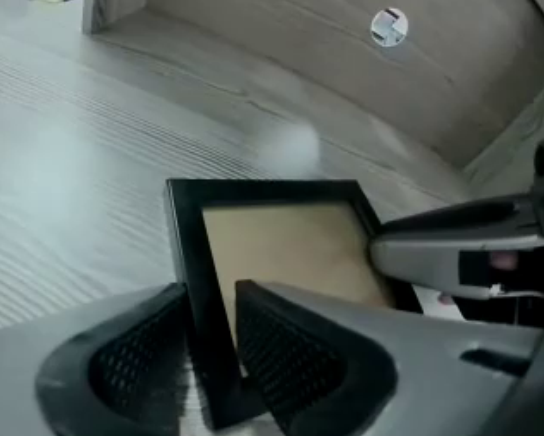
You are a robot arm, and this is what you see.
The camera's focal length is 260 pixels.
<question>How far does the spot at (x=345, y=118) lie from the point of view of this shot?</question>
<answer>12.3 inches.</answer>
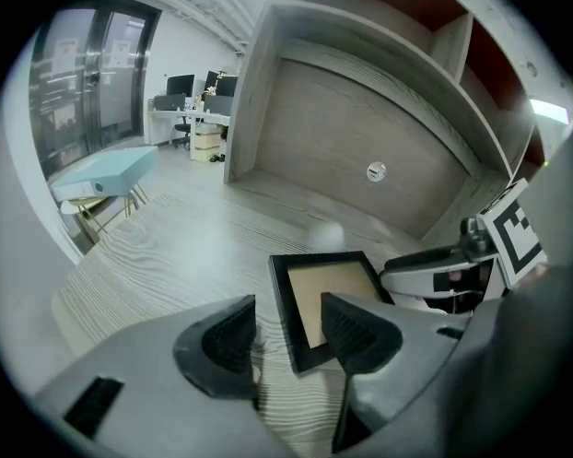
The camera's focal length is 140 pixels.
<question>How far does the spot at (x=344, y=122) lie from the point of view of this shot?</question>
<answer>9.9 inches.</answer>
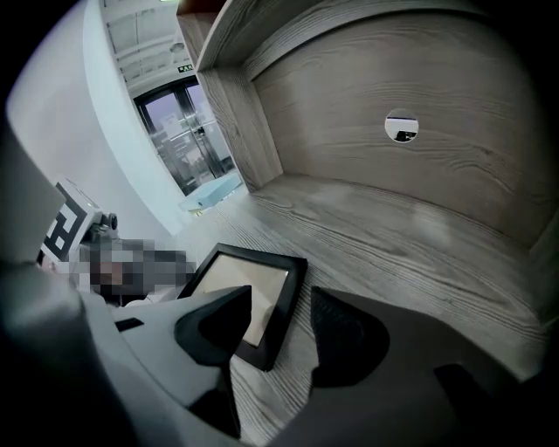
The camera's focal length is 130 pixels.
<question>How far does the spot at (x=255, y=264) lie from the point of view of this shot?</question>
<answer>6.4 inches.</answer>
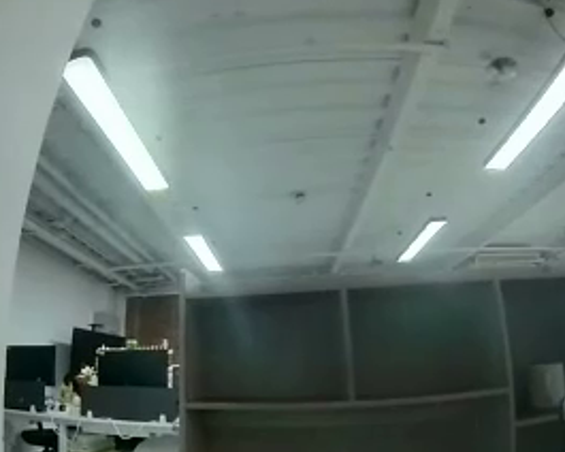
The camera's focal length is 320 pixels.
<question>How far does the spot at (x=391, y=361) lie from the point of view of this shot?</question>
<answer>23.8 inches.</answer>
